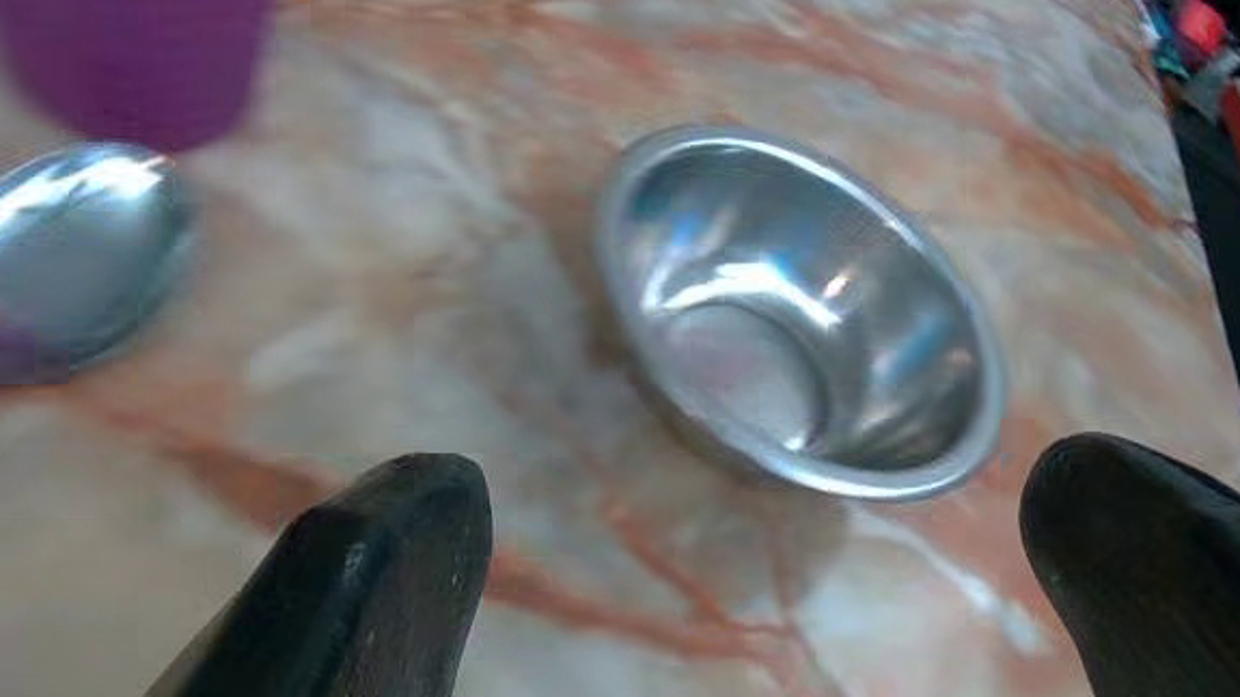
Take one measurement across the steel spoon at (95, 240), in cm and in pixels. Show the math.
Real size ≈ 4.6 cm
Edge pixels: (95, 143), (95, 361)
Apparent size = 361 - 143 = 218 px
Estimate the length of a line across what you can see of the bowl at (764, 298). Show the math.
Real size ≈ 11.8 cm
Edge pixels: (605, 187), (989, 454)
Apparent size = sqrt((989 - 605)^2 + (454 - 187)^2) = 468 px
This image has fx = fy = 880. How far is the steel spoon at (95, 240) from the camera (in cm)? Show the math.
Depth = focal length * real size / apparent size = 880 * 4.6 / 218 = 18.6 cm
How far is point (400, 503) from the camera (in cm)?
8.0
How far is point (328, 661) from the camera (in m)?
0.06
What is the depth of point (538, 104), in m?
0.29
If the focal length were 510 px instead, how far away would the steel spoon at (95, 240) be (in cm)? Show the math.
Depth = focal length * real size / apparent size = 510 * 4.6 / 218 = 10.8 cm
